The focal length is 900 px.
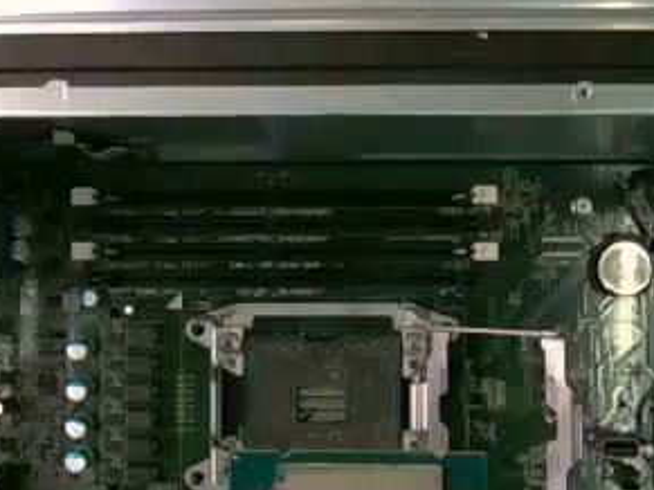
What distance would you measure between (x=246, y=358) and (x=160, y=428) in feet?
0.14

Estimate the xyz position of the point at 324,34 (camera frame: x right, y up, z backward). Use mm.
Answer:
(-1, 46, -194)

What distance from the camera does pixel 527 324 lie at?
0.34m

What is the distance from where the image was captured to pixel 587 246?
34.2 centimetres

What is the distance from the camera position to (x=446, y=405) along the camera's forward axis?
339 mm

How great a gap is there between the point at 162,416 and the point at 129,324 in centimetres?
3.7

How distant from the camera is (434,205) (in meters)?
0.34

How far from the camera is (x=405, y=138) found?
0.971 feet

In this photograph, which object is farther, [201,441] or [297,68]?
[201,441]

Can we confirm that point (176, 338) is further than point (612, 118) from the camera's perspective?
Yes

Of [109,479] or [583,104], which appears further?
[109,479]

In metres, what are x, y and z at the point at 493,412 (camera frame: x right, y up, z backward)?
(0.062, -0.063, -0.339)

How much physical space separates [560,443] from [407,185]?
0.11 m

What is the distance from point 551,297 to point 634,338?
0.114ft

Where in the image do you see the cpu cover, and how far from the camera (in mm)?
(511, 423), 339 mm

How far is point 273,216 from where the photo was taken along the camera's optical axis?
33.9 cm

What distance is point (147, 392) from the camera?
33.2 cm

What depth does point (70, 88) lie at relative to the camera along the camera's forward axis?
0.635ft
